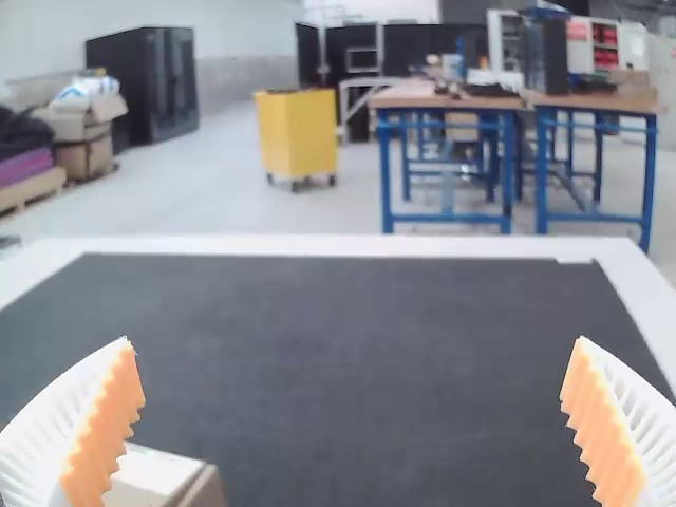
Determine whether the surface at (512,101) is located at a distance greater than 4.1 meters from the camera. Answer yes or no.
No.
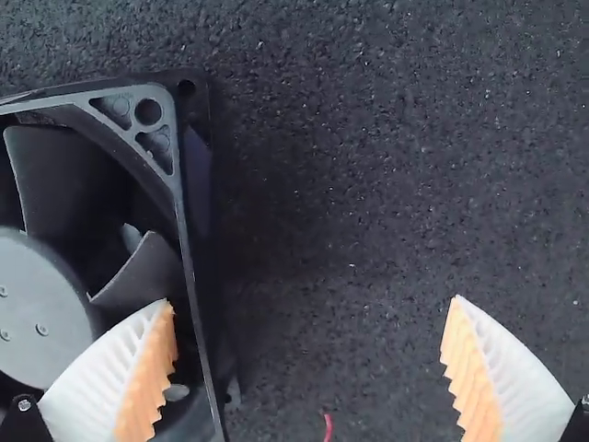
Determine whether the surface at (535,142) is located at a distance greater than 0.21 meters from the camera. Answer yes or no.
No.
